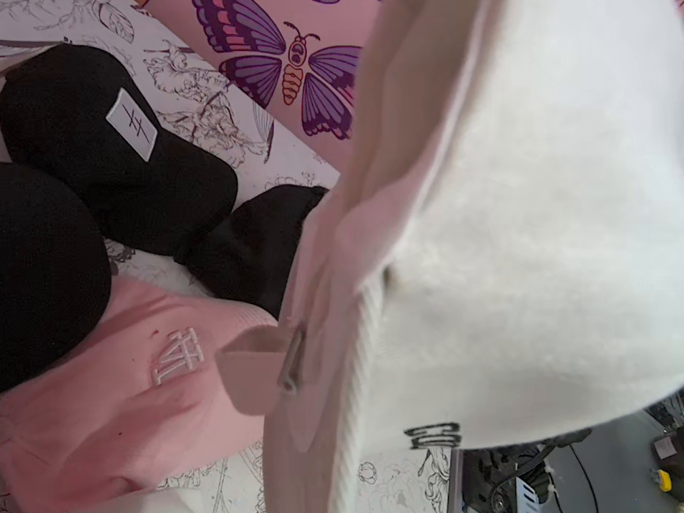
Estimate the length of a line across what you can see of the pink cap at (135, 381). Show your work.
Physical span ≈ 12.6 cm
Endpoints: (106, 311), (175, 476)
Span in pixels = sqrt((175 - 106)^2 + (476 - 311)^2) = 179 px
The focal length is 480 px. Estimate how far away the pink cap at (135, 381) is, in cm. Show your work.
Distance from the camera = focal length * physical span / span in pixels = 480 * 12.6 / 179 = 33.8 cm
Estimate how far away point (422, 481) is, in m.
0.485
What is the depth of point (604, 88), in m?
0.066
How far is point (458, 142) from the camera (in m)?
0.062
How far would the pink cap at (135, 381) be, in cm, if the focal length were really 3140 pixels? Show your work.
Distance from the camera = focal length * physical span / span in pixels = 3140 * 12.6 / 179 = 221.0 cm
